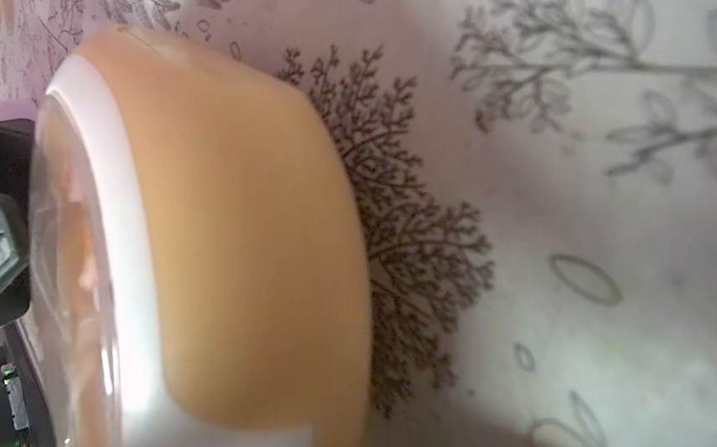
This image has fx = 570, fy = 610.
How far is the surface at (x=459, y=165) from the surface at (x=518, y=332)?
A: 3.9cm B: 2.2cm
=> B
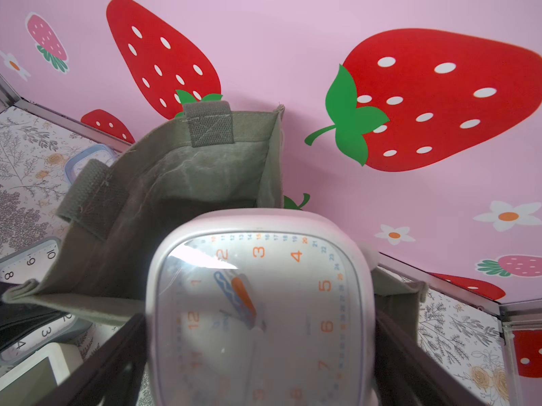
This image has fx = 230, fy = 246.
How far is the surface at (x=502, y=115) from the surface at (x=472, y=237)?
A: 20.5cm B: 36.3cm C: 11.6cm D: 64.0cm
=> A
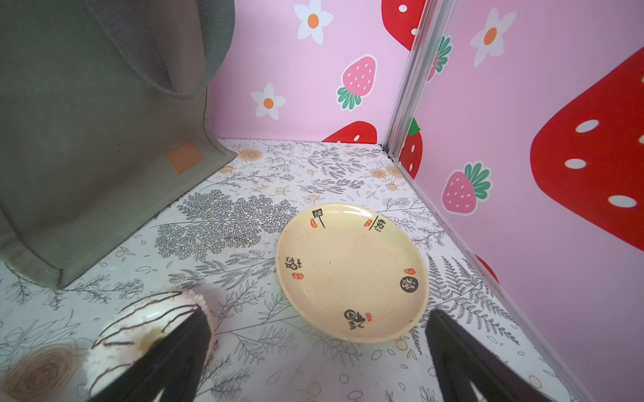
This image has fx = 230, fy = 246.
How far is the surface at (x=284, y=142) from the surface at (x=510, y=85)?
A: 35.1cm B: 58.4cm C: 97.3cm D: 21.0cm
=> A
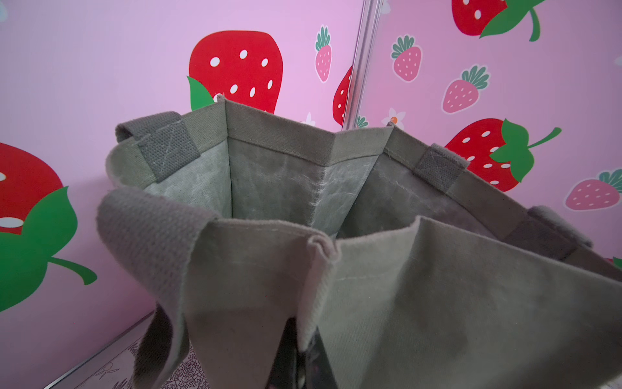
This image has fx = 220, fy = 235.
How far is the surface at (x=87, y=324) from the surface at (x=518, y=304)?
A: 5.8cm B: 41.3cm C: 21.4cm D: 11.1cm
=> B
